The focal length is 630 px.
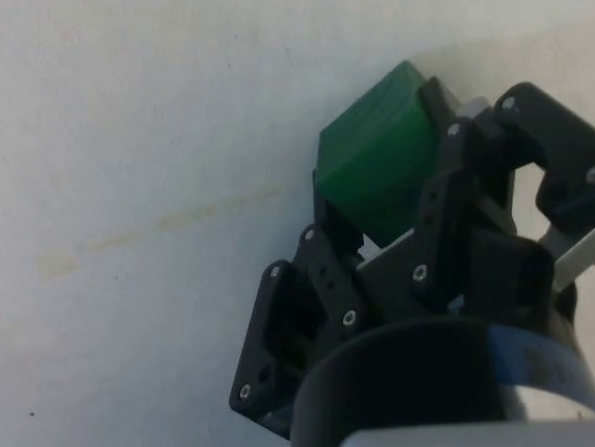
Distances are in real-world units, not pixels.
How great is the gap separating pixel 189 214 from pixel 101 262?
5.7cm

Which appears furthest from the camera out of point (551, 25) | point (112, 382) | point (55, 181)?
point (112, 382)

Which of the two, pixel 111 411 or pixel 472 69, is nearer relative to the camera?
pixel 472 69

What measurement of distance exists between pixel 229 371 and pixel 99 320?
7.7 centimetres

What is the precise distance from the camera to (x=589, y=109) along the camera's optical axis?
0.869 feet

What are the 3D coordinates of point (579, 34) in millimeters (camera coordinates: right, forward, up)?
(110, 249, 73)

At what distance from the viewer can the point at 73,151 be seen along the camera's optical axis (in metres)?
0.292

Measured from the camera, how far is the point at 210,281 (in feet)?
1.074

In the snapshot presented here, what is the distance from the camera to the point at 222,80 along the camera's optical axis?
0.269 meters

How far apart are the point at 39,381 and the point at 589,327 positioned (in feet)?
1.010

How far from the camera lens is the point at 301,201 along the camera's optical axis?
298 mm

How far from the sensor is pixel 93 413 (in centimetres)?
38.5

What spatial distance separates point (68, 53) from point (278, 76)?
0.088 m

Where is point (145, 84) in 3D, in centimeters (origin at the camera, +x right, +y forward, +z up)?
(-6.5, 27.2, 5.9)

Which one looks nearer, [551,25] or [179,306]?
[551,25]

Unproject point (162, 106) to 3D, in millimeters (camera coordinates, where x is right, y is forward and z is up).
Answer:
(-59, 277, 51)

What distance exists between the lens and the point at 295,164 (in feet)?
0.943

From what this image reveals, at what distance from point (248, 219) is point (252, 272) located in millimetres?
32

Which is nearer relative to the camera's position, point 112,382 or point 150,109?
point 150,109

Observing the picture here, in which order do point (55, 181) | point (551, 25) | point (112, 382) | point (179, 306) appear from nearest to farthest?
point (551, 25) → point (55, 181) → point (179, 306) → point (112, 382)

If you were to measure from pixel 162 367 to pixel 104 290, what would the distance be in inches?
2.34

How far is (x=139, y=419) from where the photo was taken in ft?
1.266

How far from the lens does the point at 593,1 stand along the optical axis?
242 mm
